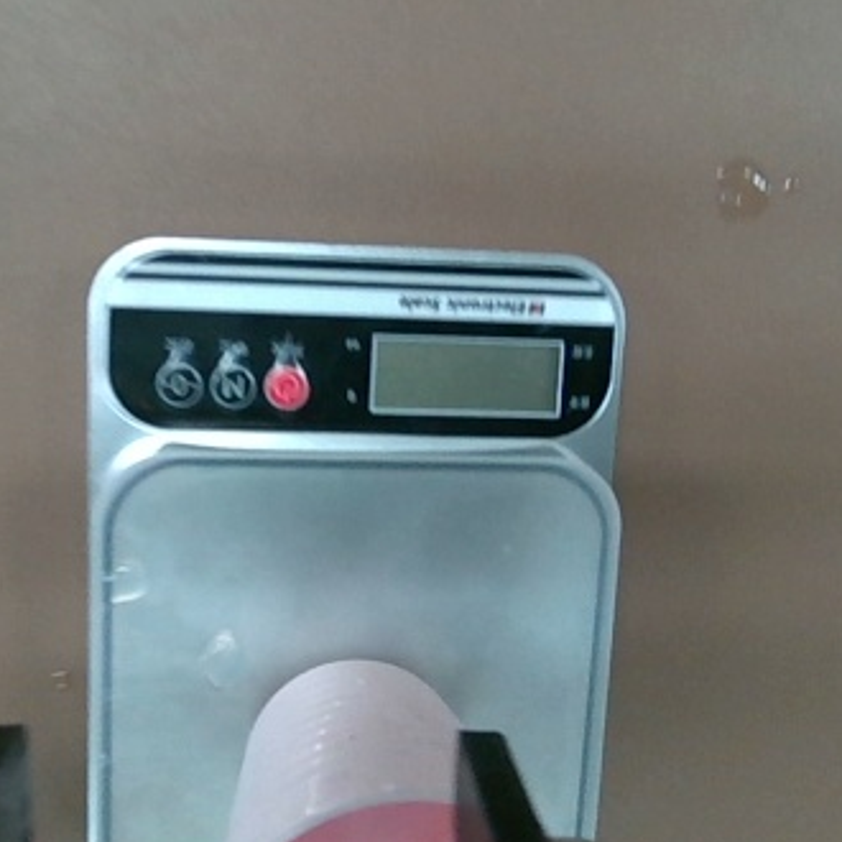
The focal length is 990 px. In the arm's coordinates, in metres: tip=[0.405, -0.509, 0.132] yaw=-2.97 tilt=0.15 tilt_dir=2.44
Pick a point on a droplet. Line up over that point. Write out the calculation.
Droplet: at (225, 657)
Going straight down, the gripper lands at: (227, 556)
Gap right in the picture: about -0.002 m
Gap up in the picture: about -0.027 m
Picture right, in the arm's axes = (cos(yaw), sin(yaw)) = (cos(-2.97), sin(-2.97)) = (-0.985, -0.171)
Picture up, in the arm's axes = (-sin(yaw), cos(yaw)) = (0.171, -0.985)
Move = gap right * picture right + gap up * picture up = -0.002 * (-0.985, -0.171) + (-0.027) * (0.171, -0.985) = (-0.003, 0.027) m
New position = tip + move = (0.405, -0.509) + (-0.003, 0.027) = (0.402, -0.482) m
Distance to move = sqrt((-0.003)^2 + 0.027^2) = 0.027 m
Lined up before moving (within 0.02 m)? 0.027 >= 0.02, so no
